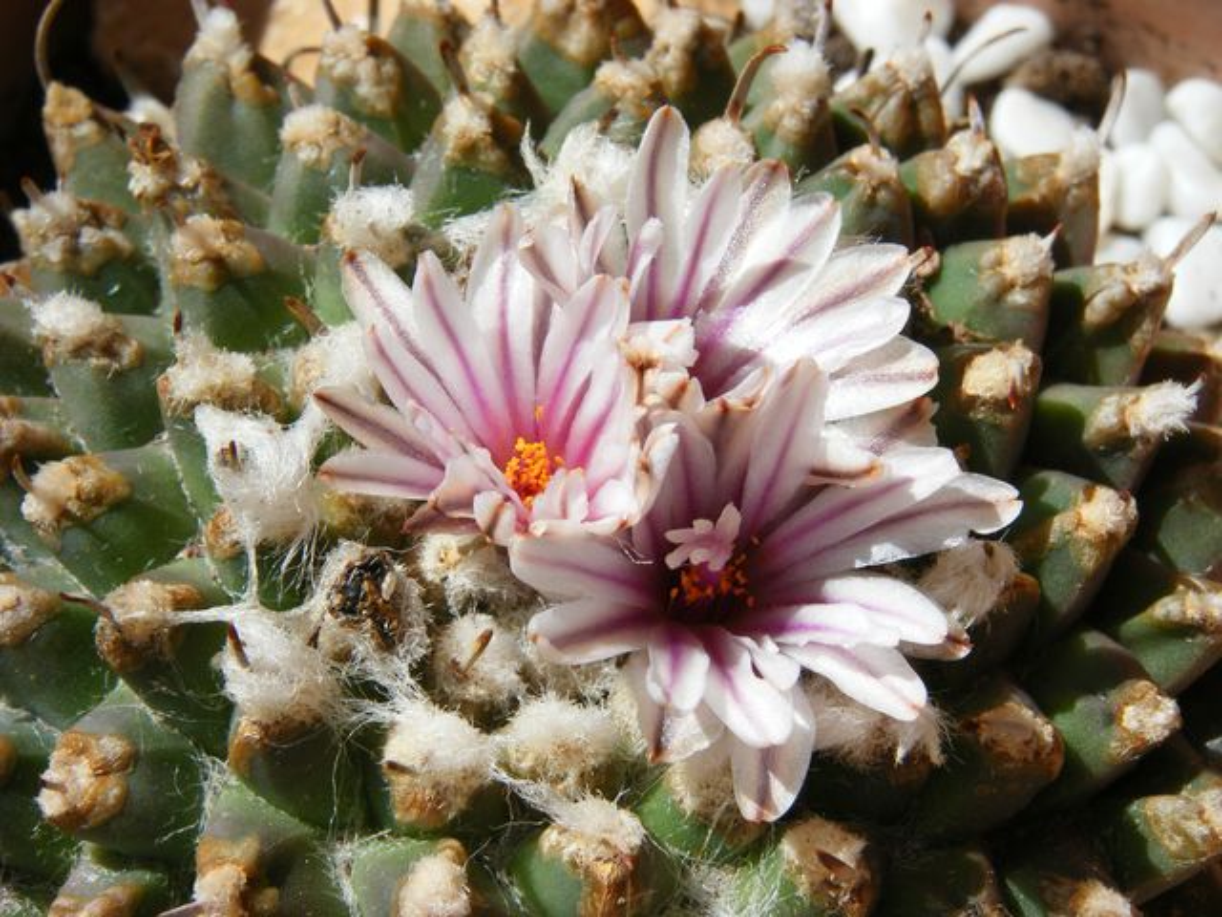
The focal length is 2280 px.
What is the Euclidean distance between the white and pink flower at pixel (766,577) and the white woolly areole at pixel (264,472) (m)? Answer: 0.032 m
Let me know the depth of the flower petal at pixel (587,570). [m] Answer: 0.135 m
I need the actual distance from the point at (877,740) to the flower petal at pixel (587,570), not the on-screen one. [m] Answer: 0.022 m
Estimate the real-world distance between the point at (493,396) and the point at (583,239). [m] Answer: 0.011 m
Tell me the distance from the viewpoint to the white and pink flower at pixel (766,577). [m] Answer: 0.143 m
